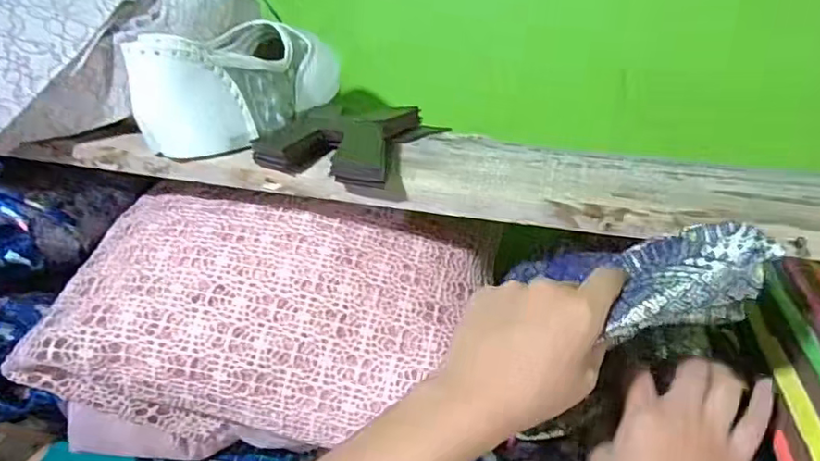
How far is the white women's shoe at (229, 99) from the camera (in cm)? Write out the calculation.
Edge pixels: (131, 102), (339, 76)
True size across the view ≈ 17.0 cm
Size in pixels = √((339 − 131)² + (102 − 76)²) = 210 px
Focal length ≈ 580 px
Depth = focal length × true size / size in pixels = 580 × 17.0 / 210 = 47.0 cm
